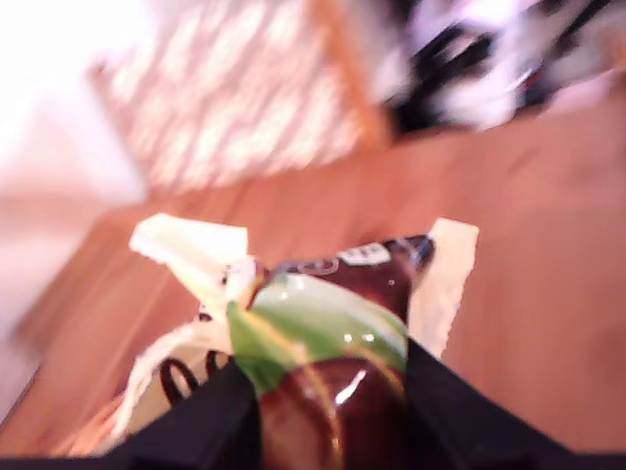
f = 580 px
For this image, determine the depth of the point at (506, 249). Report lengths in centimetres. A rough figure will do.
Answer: It's about 42 centimetres away.
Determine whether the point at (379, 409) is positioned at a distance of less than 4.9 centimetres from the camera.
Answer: No
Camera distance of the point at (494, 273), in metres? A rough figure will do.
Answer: About 0.41 metres from the camera.
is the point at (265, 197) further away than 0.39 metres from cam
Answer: Yes
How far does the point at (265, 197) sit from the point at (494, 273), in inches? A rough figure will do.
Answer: Around 11 inches.
